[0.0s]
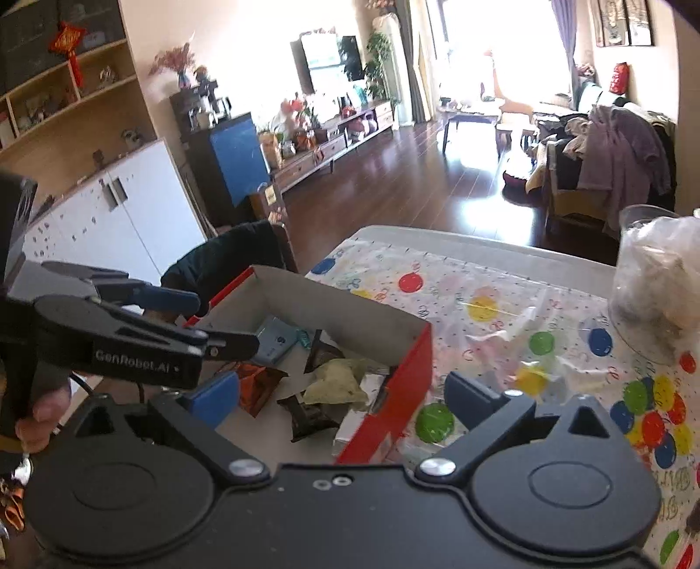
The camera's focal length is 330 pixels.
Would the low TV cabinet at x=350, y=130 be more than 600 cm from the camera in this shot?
No
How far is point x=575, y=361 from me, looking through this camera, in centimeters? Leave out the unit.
34.6
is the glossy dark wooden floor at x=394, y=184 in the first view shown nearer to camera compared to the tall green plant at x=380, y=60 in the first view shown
Yes
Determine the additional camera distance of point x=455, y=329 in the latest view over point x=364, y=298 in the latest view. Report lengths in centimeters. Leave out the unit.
7.4
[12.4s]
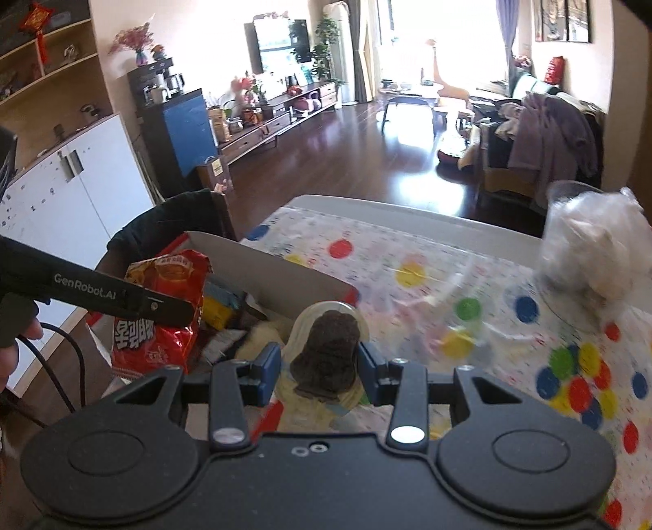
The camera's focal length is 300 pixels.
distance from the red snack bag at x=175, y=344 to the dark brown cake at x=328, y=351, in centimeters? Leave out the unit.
10.7
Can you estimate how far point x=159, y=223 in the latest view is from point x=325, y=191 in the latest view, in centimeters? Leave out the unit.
173.3
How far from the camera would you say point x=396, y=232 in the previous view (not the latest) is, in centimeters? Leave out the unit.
65.7
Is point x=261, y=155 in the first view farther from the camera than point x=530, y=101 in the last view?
Yes
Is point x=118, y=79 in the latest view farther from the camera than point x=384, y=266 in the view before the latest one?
Yes
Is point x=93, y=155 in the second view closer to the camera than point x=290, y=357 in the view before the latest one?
No
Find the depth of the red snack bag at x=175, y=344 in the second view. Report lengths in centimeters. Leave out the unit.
18.3
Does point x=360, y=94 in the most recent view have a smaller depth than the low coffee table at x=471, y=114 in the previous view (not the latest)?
No
